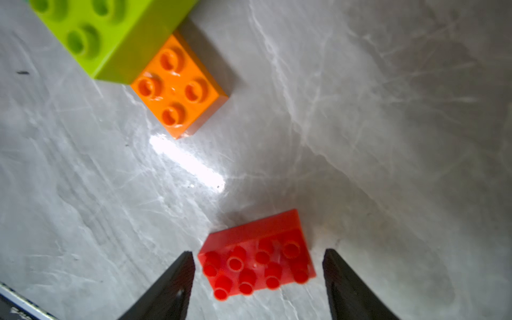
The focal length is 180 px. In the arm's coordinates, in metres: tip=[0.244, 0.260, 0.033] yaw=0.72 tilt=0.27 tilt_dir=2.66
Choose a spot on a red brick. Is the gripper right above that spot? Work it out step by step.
Red brick: at (256, 263)
Going straight down, the gripper lands at: (256, 259)
Offset right in the picture ≈ 0.000 m
Offset up in the picture ≈ -0.003 m
Picture right, in the arm's axes = (cos(yaw), sin(yaw)) = (cos(0.72), sin(0.72)) = (0.752, 0.659)
Picture up, in the arm's axes = (-sin(yaw), cos(yaw)) = (-0.659, 0.752)
Move = offset right × picture right + offset up × picture up = 0.000 × (0.752, 0.659) + (-0.003) × (-0.659, 0.752) = (0.002, -0.002) m
Target = tip + move = (0.244, 0.260) + (0.002, -0.002) = (0.246, 0.258) m
Distance to move = √(0.002² + (-0.002)²) = 0.003 m
Lined up (within 0.02 m)? 0.003 < 0.02, so yes
